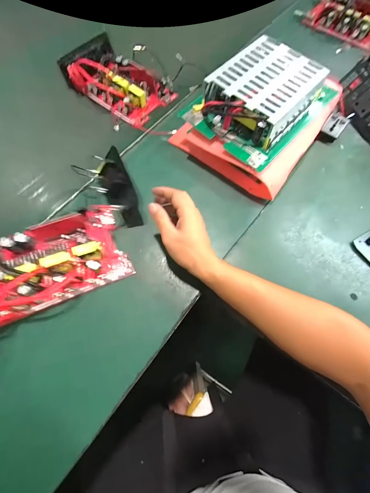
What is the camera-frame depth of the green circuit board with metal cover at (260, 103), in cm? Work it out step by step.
Edge pixels: (208, 140), (297, 51)
Physical size across the line of sight ≈ 21.7 cm
Size in pixels = sqrt((297 - 208)^2 + (140 - 51)^2) = 126 px
Focal length ≈ 230 px
Depth = focal length * physical size / size in pixels = 230 * 21.7 / 126 = 39.6 cm
